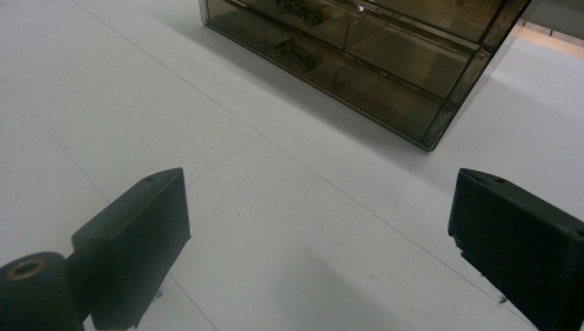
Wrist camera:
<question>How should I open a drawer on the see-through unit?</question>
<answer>Pull its front handle gently, straight out.</answer>
<question>Looking at this photo, is the point at (551, 166) or the point at (427, 57) farther from where the picture was taken? Format: JSON</question>
<answer>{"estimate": "point at (551, 166)"}</answer>
<question>Identify the one closer to the camera: the point at (412, 311) or the point at (58, 46). Format: JSON</question>
<answer>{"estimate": "point at (412, 311)"}</answer>
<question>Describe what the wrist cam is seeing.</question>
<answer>A smoky brown see-through drawer unit sits at the top of the view on a pale surface marked with thin lines. Two dark gripper fingers reach in from the lower left and lower right, with nothing between them but the bare surface.</answer>
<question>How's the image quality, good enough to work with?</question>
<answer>It's a bit dim and slightly soft, but the main shapes are easy to make out.</answer>
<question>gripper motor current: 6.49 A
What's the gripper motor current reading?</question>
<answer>The gripper motor current is 6.49 A.</answer>
<question>How far is the point at (467, 135) to the box @ (365, 51)? In inches, please. A rough figure will do. Format: JSON</question>
<answer>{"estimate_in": 4}</answer>
<question>Give me the depth of the box @ (365, 51). In inches, please. A rough figure will do. Format: JSON</question>
<answer>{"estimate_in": 7}</answer>
